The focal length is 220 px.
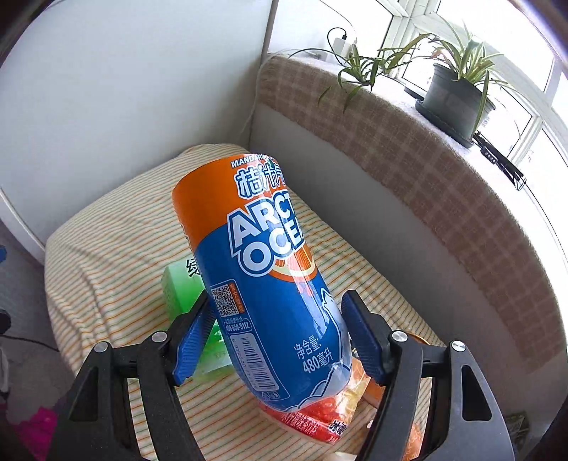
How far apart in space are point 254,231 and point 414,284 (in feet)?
1.37

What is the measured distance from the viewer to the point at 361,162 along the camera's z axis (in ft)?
1.20

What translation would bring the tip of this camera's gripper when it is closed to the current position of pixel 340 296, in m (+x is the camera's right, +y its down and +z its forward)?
(0.078, 0.041, 0.140)

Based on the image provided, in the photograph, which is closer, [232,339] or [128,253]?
[232,339]

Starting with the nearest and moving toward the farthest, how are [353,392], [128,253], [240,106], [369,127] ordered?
1. [353,392]
2. [128,253]
3. [369,127]
4. [240,106]

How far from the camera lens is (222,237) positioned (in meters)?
0.08

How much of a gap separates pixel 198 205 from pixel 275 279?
0.04 metres

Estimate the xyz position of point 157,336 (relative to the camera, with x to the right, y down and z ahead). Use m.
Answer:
(-0.048, 0.039, 0.070)

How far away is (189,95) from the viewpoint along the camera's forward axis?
357 millimetres

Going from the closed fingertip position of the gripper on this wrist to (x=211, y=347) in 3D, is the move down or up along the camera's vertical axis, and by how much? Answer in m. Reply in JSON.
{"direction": "down", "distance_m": 0.056}

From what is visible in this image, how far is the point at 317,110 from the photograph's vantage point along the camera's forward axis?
374 millimetres

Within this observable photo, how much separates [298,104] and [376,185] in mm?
234

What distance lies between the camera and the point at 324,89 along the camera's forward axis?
33.9 cm

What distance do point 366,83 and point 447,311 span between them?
0.45 meters

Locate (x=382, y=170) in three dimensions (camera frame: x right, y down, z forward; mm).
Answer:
(180, -116, 340)

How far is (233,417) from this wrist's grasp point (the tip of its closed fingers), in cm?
16.1

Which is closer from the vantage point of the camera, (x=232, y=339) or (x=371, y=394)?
(x=232, y=339)

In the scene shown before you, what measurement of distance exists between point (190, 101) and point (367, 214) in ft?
1.43

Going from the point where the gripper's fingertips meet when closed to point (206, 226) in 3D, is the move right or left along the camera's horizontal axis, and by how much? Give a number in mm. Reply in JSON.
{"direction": "left", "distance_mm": 31}

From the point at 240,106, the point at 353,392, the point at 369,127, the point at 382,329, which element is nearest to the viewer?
the point at 382,329

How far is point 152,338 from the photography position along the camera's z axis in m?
0.07

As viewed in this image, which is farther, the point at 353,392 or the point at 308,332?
the point at 353,392

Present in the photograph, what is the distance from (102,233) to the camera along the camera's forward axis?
25.0cm

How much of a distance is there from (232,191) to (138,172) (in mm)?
453

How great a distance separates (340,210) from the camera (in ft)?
1.47

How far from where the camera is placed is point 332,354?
0.08 m

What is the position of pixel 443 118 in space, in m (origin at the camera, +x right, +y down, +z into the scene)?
(0.304, -0.219, 0.275)
